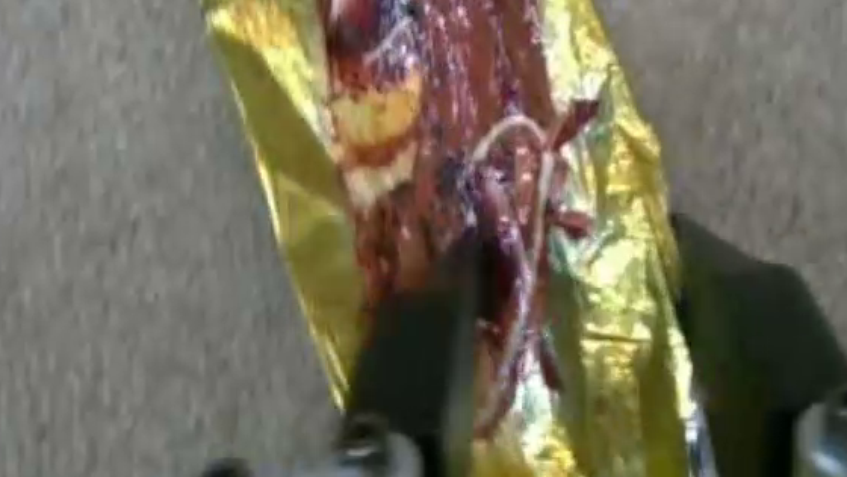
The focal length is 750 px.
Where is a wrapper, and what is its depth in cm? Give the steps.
Location: (418, 56)
Opposite edges: (293, 271), (658, 156)
Size in the image = √((658 − 293)² + (271 − 156)²) = 383 px
Actual size ≈ 6.2 cm
Distance = focal length × actual size / size in the image = 750 × 6.2 / 383 = 12.1 cm
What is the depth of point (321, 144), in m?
0.126
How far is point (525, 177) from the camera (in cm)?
11.8
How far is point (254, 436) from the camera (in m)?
0.131
